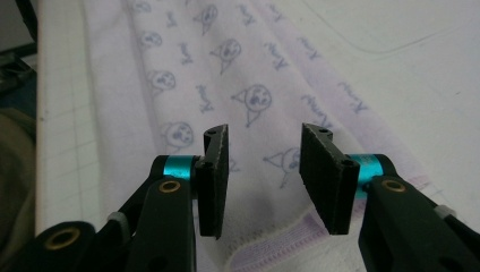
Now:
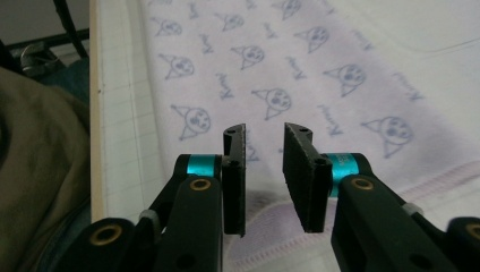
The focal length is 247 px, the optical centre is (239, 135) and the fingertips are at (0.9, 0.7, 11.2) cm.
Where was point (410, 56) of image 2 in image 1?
[361, 59]
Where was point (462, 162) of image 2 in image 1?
[411, 176]
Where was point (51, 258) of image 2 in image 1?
out of view
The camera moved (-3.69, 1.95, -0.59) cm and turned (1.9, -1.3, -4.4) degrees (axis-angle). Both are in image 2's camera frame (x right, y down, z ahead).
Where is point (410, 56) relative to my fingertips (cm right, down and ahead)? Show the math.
Match in image 1: (361, 59)
Lens distortion: small
Without the rotation = (361, 59) rotated by (-1.9, 1.3, 4.4) degrees = (372, 77)
Disparity in x = 372 - 410 = -38 px
Pixels from centre = 372 - 239 = 133 px
Depth = (focal length * move right - pixels from centre * move ahead) / disparity = (247 * (-3.69) - 133 * (-0.59)) / (-38) = (-911.43 - (-78.47)) / (-38) = -832.96 / (-38) = 21.9 cm
Right of the camera ≈ 15.3 cm
Down from the camera ≈ -7.1 cm
Offset = (right, down, depth) - fingertips = (15.3, -7.1, 21.9) - (0.9, 0.7, 11.2) = (14.4, -7.8, 10.7) cm
If I closed now, would that point be between the fingertips? no
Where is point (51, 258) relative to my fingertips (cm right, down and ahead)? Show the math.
Match in image 1: out of view, so can't triangulate
Estimated depth ≈ 22.3 cm
Right of the camera ≈ -17.2 cm
Down from the camera ≈ 11.3 cm
Offset = (right, down, depth) - fingertips = (-17.2, 11.3, 22.3) - (0.9, 0.7, 11.2) = (-18.1, 10.6, 11.1) cm
If I closed now, would that point be between the fingertips? no
